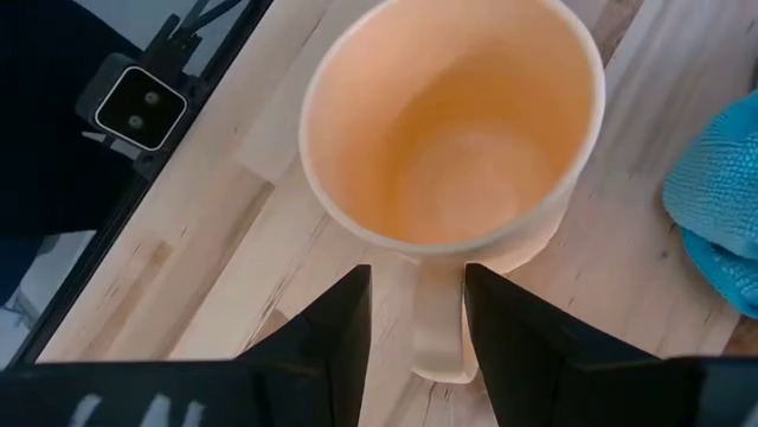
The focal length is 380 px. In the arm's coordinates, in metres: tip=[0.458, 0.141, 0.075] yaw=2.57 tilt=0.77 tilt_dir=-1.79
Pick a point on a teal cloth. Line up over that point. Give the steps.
Teal cloth: pixel (712, 179)
Spot straight below the gripper: (462, 307)
Error right in the image ≈ 0.095 m
Error up in the image ≈ 0.036 m
Image right, in the arm's axes = (cos(yaw), sin(yaw)) = (cos(2.57), sin(2.57)) = (-0.841, 0.541)
Image up, in the arm's axes = (-sin(yaw), cos(yaw)) = (-0.541, -0.841)
Move = error right × image right + error up × image up = 0.095 × (-0.841, 0.541) + 0.036 × (-0.541, -0.841) = (-0.099, 0.021) m
Goal = tip + move = (0.458, 0.141) + (-0.099, 0.021) = (0.359, 0.162) m
Distance to move = √((-0.099)² + 0.021²) = 0.101 m
Lined up already (within 0.02 m)? 0.101 ≥ 0.02, so no
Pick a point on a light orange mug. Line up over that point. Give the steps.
Light orange mug: pixel (451, 118)
Spot straight below the gripper: (462, 307)
Error right in the image ≈ 0.007 m (as if seen from straight overhead; perspective puts the point's pixel left of the landing spot)
Error up in the image ≈ 0.075 m
Image right, in the arm's axes = (cos(yaw), sin(yaw)) = (cos(2.57), sin(2.57)) = (-0.841, 0.541)
Image up, in the arm's axes = (-sin(yaw), cos(yaw)) = (-0.541, -0.841)
Move = error right × image right + error up × image up = 0.007 × (-0.841, 0.541) + 0.075 × (-0.541, -0.841) = (-0.046, -0.059) m
Goal = tip + move = (0.458, 0.141) + (-0.046, -0.059) = (0.412, 0.082) m
Distance to move = √((-0.046)² + (-0.059)²) = 0.075 m
Lined up already (within 0.02 m)? 0.075 ≥ 0.02, so no
